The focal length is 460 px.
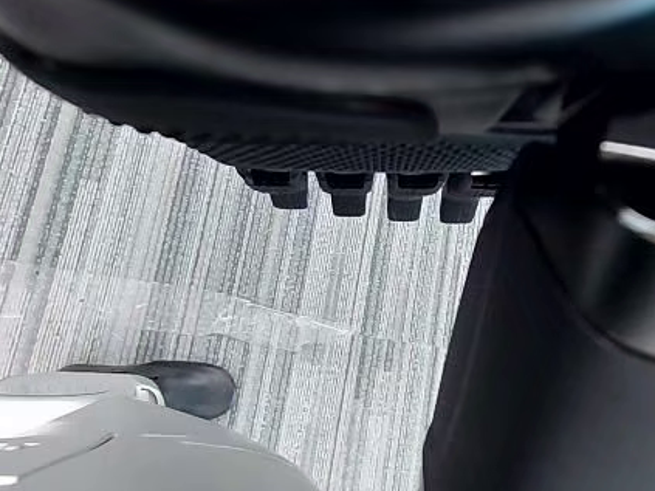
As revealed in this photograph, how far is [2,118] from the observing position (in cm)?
59.3

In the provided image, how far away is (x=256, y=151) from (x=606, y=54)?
6.2cm

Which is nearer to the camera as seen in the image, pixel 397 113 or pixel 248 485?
pixel 397 113

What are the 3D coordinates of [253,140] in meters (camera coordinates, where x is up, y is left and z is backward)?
(0.016, 0.011, -0.072)

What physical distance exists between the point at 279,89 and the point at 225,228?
0.586 metres

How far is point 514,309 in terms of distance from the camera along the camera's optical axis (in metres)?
0.050

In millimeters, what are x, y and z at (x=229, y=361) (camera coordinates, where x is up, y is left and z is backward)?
(-148, 123, -609)

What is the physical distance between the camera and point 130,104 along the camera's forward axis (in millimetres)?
62

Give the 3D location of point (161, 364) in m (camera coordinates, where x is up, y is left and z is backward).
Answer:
(-0.133, 0.182, -0.541)

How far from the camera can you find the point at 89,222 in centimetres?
59.7

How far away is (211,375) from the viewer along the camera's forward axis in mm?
544

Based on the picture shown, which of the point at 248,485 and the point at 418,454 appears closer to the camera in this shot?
the point at 248,485

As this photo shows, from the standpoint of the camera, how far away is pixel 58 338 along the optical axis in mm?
578

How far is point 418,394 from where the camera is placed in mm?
649

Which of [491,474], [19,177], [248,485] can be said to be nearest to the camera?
[491,474]

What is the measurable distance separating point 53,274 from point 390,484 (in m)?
0.503

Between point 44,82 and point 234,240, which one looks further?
point 234,240

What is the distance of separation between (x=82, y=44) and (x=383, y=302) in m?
0.617

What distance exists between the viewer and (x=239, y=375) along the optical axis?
0.609m

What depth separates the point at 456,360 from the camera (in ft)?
0.210

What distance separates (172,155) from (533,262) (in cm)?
62.7

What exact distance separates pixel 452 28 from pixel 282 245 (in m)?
0.597

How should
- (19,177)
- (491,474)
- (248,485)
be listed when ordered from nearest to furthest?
(491,474) < (248,485) < (19,177)
